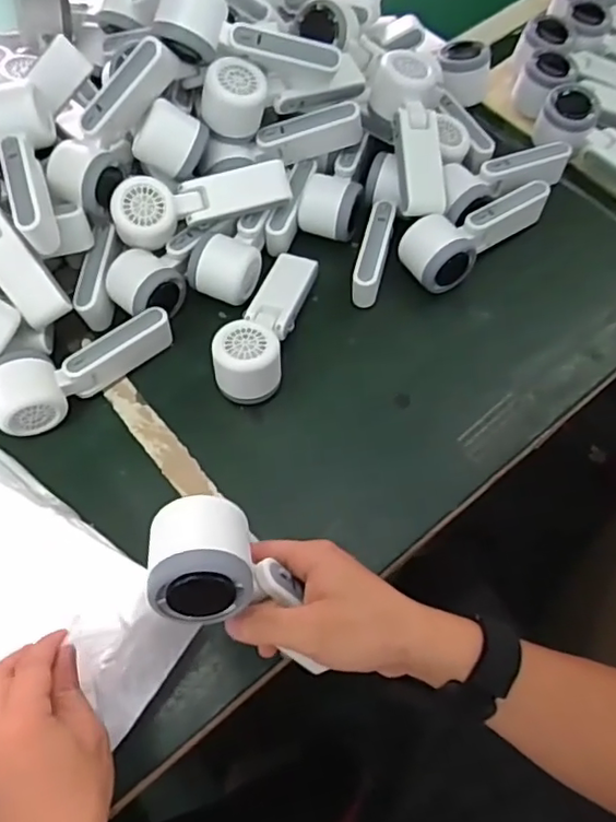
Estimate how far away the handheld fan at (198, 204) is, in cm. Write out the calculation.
Edge pixels: (111, 217), (291, 196)
Actual span ≈ 17.0 cm
Span in the image = √((291 − 111)² + (217 − 196)²) = 181 px
Focal length ≈ 630 px
Distance = focal length × actual span ÷ span in the image = 630 × 17.0 ÷ 181 = 59.2 cm
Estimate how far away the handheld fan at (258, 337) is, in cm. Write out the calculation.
Edge pixels: (287, 253), (236, 403)
Actual span ≈ 14.6 cm
Span in the image = √((287 − 236)² + (403 − 253)²) = 158 px
Distance = focal length × actual span ÷ span in the image = 630 × 14.6 ÷ 158 = 58.2 cm
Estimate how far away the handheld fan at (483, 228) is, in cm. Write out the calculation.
Edge pixels: (419, 284), (546, 183)
Actual span ≈ 15.9 cm
Span in the image = √((546 − 419)² + (284 − 183)²) = 162 px
Distance = focal length × actual span ÷ span in the image = 630 × 15.9 ÷ 162 = 61.8 cm
